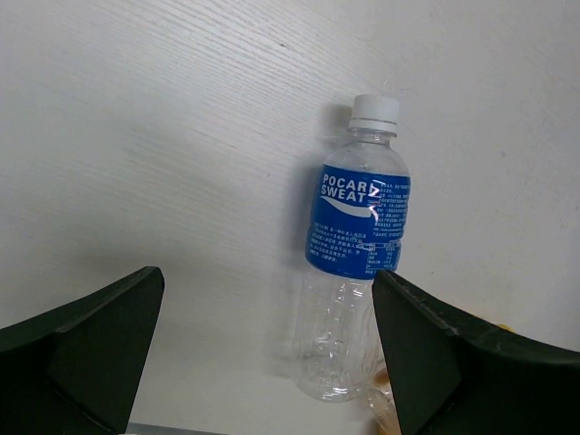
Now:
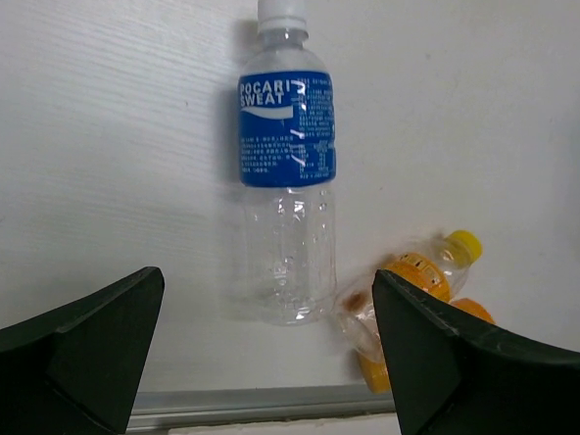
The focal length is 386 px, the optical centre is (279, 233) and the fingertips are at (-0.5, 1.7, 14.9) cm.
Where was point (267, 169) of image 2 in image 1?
[336, 258]
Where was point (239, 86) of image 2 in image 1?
[323, 174]
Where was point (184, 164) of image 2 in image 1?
[254, 229]
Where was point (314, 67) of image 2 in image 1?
[398, 170]
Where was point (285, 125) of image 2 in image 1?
[361, 223]
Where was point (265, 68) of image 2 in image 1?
[351, 164]
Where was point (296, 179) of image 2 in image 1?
[360, 272]
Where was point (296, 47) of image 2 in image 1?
[383, 146]
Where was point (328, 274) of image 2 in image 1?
[371, 361]
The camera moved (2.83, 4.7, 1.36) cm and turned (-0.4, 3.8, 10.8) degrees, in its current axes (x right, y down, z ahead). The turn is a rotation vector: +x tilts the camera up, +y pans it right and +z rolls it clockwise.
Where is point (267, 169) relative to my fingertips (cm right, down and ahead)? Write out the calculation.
In image 1: (336, 258)
Lens distortion: small
Without the rotation = (336, 258) rotated by (0.4, -3.8, -10.8) degrees = (314, 246)
Parallax in y = 246 - 169 = 77 px
Pixels from centre = 246 - 233 = 13 px
Depth = (focal length * move down - pixels from centre * move ahead) / parallax = (386 * 4.7 - 13 * 1.36) / 77 = (1814.2 - 17.68) / 77 = 1796.52 / 77 = 23.3 cm
Right of the camera = (x - centre x) * depth / focal length = (267 - 279) * 23.3 / 386 = -0.7 cm
Down from the camera = (y - centre y) * depth / focal length = (169 - 233) * 23.3 / 386 = -3.9 cm
From the fingertips = (right, down, depth) - fingertips = (-0.7, -3.9, 23.3) - (-0.5, 1.7, 14.9) = (-0.2, -5.6, 8.4) cm
Between the fingers? no
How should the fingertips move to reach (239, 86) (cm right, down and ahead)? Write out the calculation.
In image 1: (323, 174)
Lens distortion: small
Without the rotation = (323, 174) rotated by (0.4, -3.8, -10.8) degrees = (285, 167)
Parallax in y = 167 - 86 = 81 px
Pixels from centre = 167 - 233 = -66 px
Depth = (focal length * move down - pixels from centre * move ahead) / parallax = (386 * 4.7 - (-66) * 1.36) / 81 = (1814.2 - (-89.76)) / 81 = 1903.96 / 81 = 23.5 cm
Right of the camera = (x - centre x) * depth / focal length = (239 - 279) * 23.5 / 386 = -2.4 cm
Down from the camera = (y - centre y) * depth / focal length = (86 - 233) * 23.5 / 386 = -8.9 cm
From the fingertips = (right, down, depth) - fingertips = (-2.4, -8.9, 23.5) - (-0.5, 1.7, 14.9) = (-1.9, -10.6, 8.6) cm
Between the fingers? no
